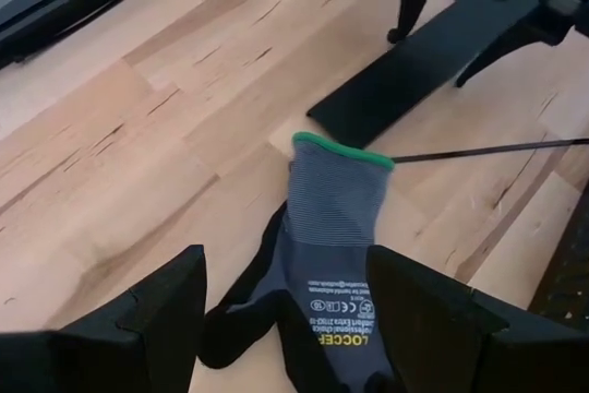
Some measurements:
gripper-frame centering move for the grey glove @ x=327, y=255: 35mm right and 59mm down
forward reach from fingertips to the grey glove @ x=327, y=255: 111mm
